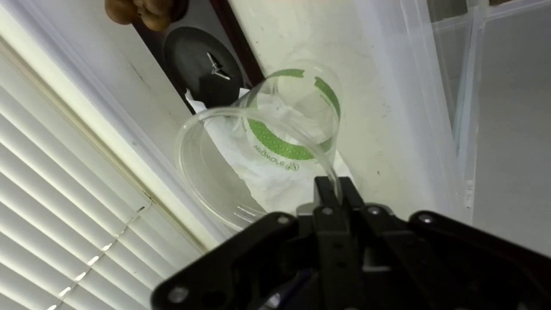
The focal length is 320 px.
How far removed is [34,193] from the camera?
0.312 meters

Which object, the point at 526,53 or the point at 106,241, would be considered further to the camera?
the point at 526,53

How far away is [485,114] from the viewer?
801 mm

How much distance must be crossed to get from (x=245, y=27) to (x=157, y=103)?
18.0cm

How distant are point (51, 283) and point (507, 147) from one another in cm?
85.3

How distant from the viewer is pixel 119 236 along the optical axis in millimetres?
378

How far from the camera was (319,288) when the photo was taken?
8.8cm

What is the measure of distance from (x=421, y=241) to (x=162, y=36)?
289 millimetres

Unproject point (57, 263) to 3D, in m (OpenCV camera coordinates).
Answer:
(-0.228, 0.110, 0.327)

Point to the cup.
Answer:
(282,149)

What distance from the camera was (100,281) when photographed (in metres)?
0.358

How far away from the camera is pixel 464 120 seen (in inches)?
27.20

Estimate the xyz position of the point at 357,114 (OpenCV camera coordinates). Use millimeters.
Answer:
(71, -38, 280)

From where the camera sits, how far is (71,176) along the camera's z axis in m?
0.338

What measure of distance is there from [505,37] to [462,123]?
0.595 metres

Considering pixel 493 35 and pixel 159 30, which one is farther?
pixel 493 35

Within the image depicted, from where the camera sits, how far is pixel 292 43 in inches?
10.27
